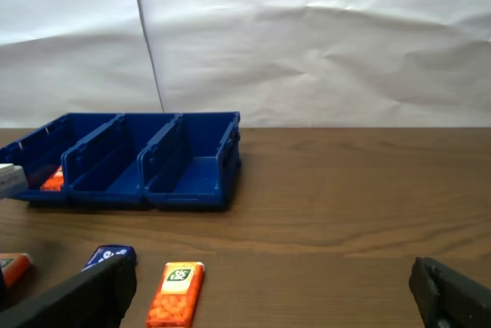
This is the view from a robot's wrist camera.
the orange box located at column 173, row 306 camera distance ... 25.3 cm
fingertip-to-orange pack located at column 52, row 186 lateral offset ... 31.9 cm to the left
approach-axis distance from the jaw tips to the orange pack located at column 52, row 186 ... 27.3 cm
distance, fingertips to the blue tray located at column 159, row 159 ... 33.0 cm
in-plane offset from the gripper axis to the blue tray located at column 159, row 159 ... 15.8 cm to the left / 10.3 cm down
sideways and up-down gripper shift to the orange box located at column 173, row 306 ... 9.0 cm to the left / 15.1 cm down
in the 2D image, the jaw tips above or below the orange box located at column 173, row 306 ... above
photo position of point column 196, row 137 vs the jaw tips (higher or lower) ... higher
